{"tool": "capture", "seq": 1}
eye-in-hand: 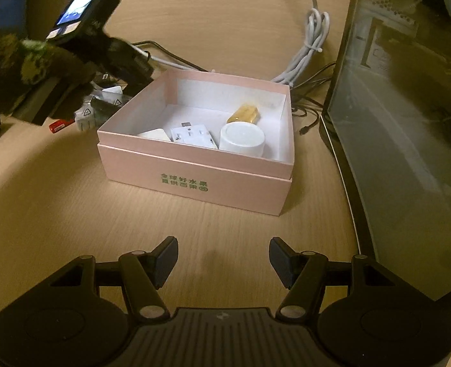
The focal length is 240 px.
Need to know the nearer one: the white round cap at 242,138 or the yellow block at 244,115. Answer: white round cap
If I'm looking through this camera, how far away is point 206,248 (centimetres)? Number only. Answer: 21.5
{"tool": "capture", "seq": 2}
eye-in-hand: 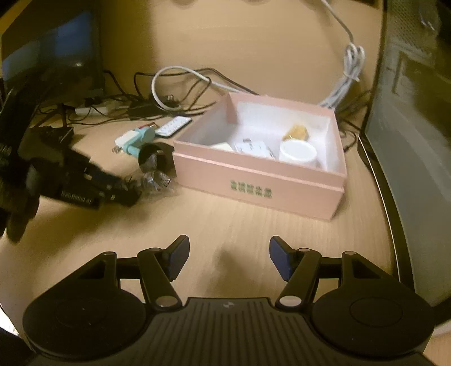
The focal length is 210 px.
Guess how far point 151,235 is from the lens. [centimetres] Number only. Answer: 22.4
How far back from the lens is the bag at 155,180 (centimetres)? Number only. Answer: 26.5
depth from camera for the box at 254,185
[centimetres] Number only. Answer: 23.3
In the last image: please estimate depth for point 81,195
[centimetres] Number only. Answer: 17.8
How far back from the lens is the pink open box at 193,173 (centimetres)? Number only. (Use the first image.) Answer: 22.4
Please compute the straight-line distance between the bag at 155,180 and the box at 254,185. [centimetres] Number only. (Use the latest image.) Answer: 12.8
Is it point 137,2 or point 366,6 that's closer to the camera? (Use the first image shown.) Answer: point 366,6
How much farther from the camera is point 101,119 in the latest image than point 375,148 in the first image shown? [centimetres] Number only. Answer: 27.2
